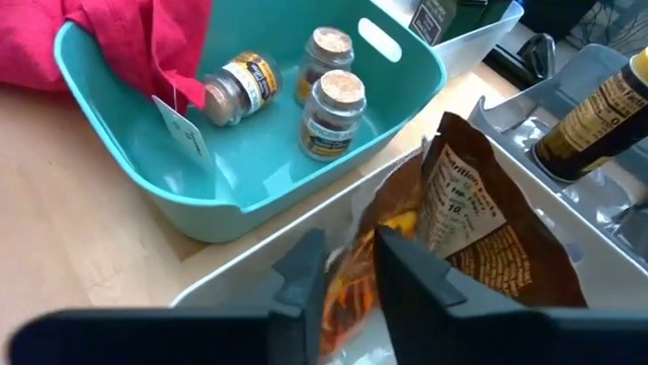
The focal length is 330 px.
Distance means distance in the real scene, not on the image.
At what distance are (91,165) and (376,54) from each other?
0.223 m

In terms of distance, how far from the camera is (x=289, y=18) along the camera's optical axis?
0.268m

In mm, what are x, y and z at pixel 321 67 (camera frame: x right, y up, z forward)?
(0, 86, 246)

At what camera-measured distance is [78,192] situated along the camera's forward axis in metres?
0.208

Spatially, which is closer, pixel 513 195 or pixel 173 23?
pixel 513 195

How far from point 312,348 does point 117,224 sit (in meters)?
0.184

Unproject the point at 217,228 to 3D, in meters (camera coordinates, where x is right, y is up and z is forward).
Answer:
(-0.055, -0.024, 0.174)

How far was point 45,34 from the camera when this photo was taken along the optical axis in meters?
0.214

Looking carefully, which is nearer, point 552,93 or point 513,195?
point 513,195

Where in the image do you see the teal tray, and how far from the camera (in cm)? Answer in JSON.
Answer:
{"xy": [120, 152], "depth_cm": 14.2}

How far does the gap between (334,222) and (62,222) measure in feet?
0.551

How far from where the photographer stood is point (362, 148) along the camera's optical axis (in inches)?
8.03

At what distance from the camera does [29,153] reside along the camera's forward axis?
21.5 centimetres

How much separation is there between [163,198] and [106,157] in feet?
0.409

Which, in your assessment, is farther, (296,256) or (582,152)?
(582,152)

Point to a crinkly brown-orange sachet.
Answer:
(476, 233)

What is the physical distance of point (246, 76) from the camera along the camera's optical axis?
0.767 feet

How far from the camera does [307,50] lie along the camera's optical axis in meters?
0.248

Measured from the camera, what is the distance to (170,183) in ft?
0.724
